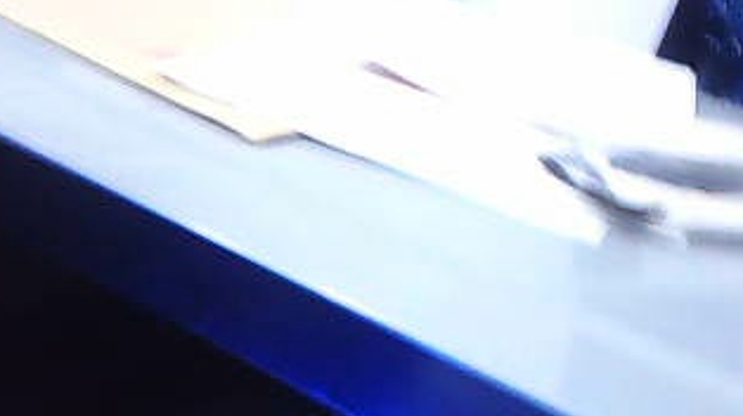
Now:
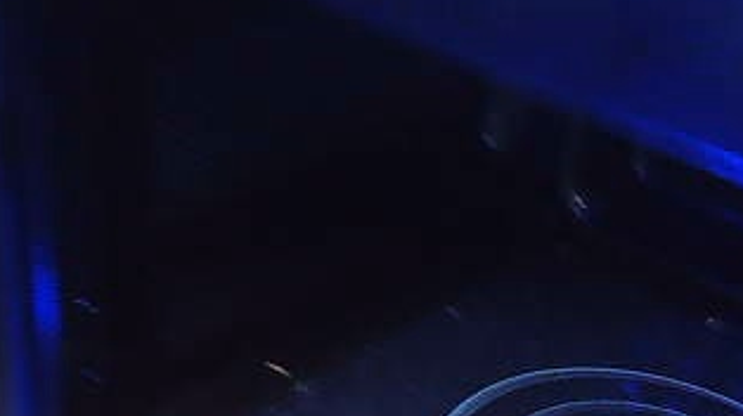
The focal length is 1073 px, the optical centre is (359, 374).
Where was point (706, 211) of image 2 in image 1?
hidden
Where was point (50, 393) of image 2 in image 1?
out of view
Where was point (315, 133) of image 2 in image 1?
[58, 288]
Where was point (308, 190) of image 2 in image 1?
[52, 332]
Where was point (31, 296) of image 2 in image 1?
out of view
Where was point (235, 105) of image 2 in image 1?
out of view
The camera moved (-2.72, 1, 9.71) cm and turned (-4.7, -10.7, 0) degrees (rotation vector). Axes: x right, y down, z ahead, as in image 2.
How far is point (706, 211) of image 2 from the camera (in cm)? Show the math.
Same point in image 1: hidden, so can't triangulate
Depth by eye ~ 49.0 cm
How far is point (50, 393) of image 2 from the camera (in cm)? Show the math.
Same point in image 1: out of view, so can't triangulate
Depth by eye ~ 33.5 cm
